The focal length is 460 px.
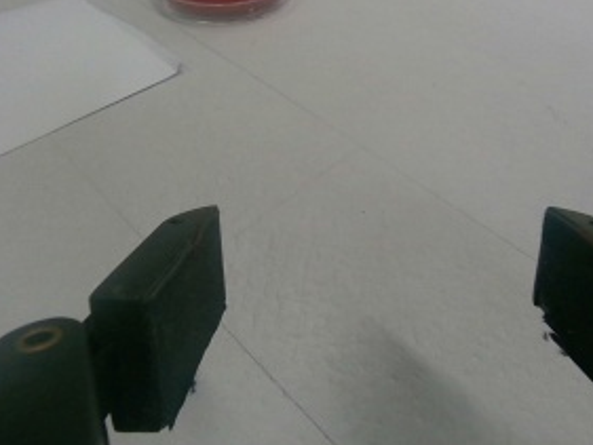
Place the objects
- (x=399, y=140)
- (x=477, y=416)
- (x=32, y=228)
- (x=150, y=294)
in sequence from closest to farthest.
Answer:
1. (x=150, y=294)
2. (x=477, y=416)
3. (x=32, y=228)
4. (x=399, y=140)

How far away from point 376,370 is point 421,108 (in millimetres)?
127

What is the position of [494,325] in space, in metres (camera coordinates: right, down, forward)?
(0.062, 0.032, 0.139)

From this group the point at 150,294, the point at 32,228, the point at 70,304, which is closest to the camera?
the point at 150,294

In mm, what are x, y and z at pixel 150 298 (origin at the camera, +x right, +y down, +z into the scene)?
(-20, 11, 67)

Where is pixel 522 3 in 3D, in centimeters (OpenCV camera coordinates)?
(14.2, -13.8, 27.1)

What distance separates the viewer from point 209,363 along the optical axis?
0.448ft

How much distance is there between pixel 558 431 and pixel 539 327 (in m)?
0.031

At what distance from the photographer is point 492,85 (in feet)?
0.719

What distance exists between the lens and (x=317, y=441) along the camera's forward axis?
12.2 centimetres

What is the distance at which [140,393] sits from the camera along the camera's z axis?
0.071 metres

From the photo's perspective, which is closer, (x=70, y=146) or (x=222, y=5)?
(x=70, y=146)

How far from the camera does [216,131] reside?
0.201m

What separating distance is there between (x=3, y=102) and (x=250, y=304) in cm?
15.7

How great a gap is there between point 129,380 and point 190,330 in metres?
0.015

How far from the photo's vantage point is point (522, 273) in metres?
0.151

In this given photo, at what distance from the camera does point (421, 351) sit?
0.444 ft

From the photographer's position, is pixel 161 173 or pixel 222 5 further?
pixel 222 5

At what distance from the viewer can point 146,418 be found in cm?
7.2

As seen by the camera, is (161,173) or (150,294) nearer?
(150,294)

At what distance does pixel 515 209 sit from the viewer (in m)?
0.169

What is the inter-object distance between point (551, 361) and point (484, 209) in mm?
60

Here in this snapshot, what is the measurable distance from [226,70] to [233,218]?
0.316 ft
